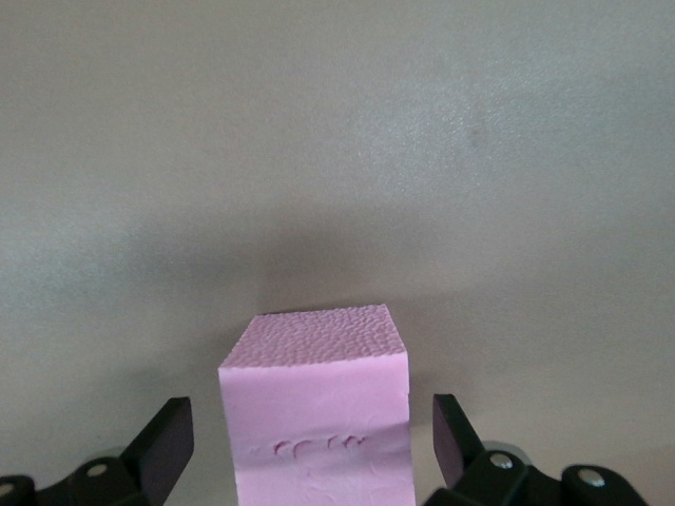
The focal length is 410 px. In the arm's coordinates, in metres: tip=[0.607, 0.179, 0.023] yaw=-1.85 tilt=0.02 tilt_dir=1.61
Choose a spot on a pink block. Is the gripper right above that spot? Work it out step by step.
Pink block: pixel (316, 410)
Where the gripper would land: (313, 403)
Gap right in the image ≈ 0.003 m
Gap up in the image ≈ 0.013 m
Image right, in the arm's axes = (cos(yaw), sin(yaw)) = (cos(-1.85), sin(-1.85)) = (-0.276, -0.961)
Image up, in the arm's axes = (-sin(yaw), cos(yaw)) = (0.961, -0.276)
Move = gap right * image right + gap up * image up = 0.003 * (-0.276, -0.961) + 0.013 * (0.961, -0.276) = (0.012, -0.006) m
Target = tip + move = (0.607, 0.179) + (0.012, -0.006) = (0.619, 0.173) m
Length of the move = sqrt(0.012^2 + (-0.006)^2) = 0.013 m
Lined up (within 0.02 m)? 0.013 < 0.02, so yes
